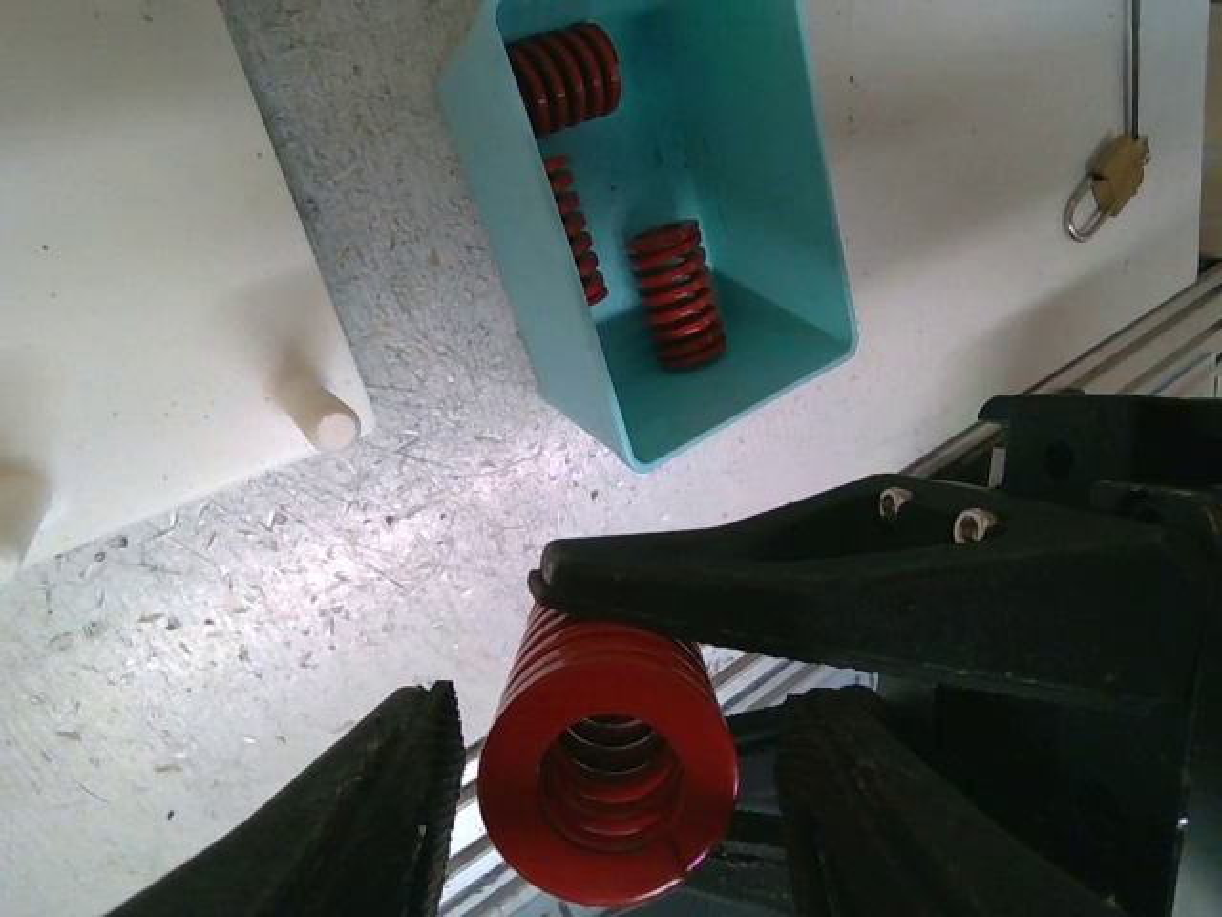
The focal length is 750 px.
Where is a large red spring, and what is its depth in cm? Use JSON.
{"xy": [608, 763], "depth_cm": 9.3}
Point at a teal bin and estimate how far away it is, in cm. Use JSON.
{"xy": [711, 138], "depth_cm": 28.9}
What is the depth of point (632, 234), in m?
0.30
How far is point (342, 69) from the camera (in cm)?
23.8
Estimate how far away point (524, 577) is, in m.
0.32
